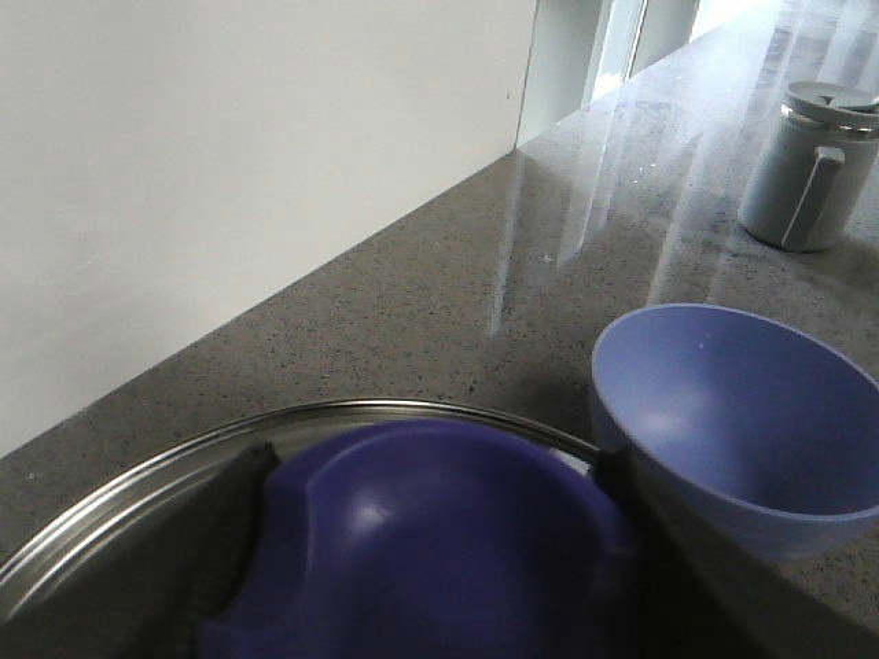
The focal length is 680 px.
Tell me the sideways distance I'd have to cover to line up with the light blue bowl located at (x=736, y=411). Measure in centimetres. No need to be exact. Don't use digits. seventeen centimetres right
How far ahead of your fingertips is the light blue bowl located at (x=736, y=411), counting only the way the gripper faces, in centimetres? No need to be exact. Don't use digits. twenty-four centimetres
